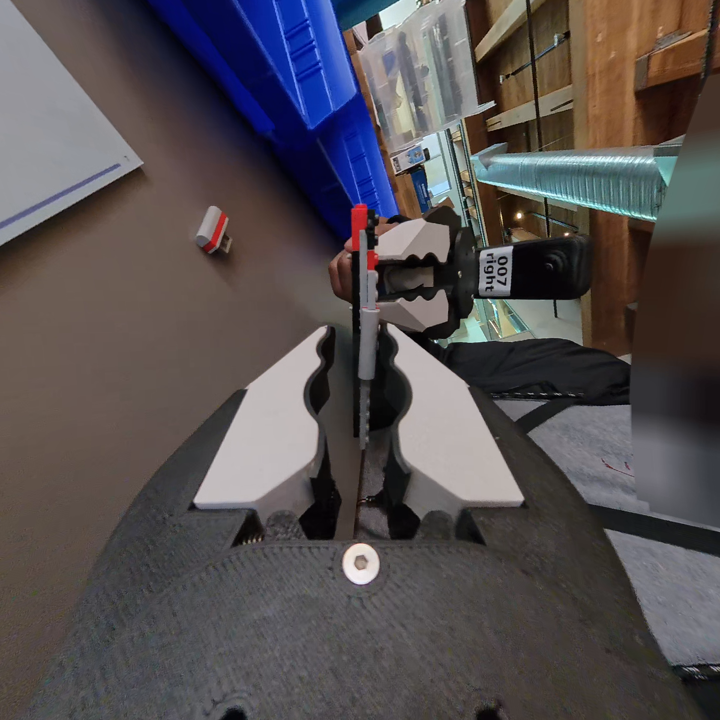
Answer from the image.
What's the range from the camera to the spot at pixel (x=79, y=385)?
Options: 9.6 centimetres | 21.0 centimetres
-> 9.6 centimetres
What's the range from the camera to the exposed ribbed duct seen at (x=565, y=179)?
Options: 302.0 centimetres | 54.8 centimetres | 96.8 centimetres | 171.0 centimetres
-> 302.0 centimetres
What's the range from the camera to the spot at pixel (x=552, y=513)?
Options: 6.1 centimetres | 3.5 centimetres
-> 6.1 centimetres
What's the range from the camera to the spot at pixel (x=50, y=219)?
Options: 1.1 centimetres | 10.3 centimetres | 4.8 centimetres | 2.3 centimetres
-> 10.3 centimetres
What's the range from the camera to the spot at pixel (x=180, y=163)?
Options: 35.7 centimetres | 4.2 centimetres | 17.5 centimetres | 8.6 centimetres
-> 17.5 centimetres
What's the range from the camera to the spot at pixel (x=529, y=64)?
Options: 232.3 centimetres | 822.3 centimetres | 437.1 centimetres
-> 437.1 centimetres
